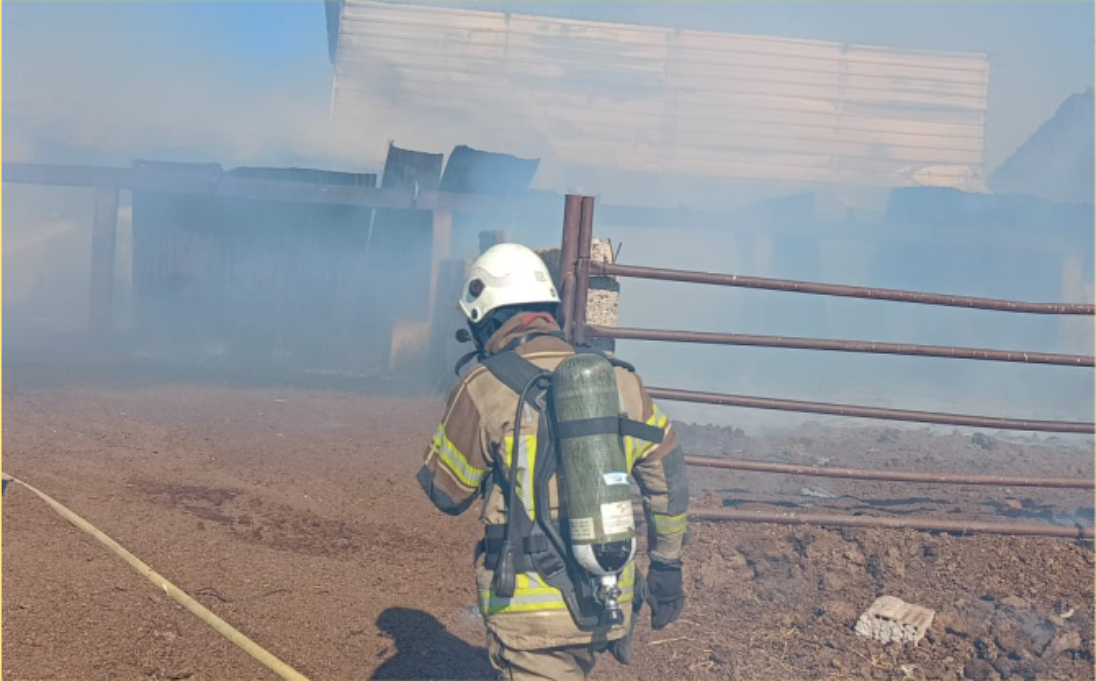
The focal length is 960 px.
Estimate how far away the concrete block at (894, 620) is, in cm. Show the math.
Opposite edges: (862, 612), (927, 632)
Real size ~ 30.0 cm
Apparent size = sqrt((927 - 862)**2 + (632 - 612)**2) = 68 px
Distance = focal length * real size / apparent size = 960 * 30.0 / 68 = 423.5 cm
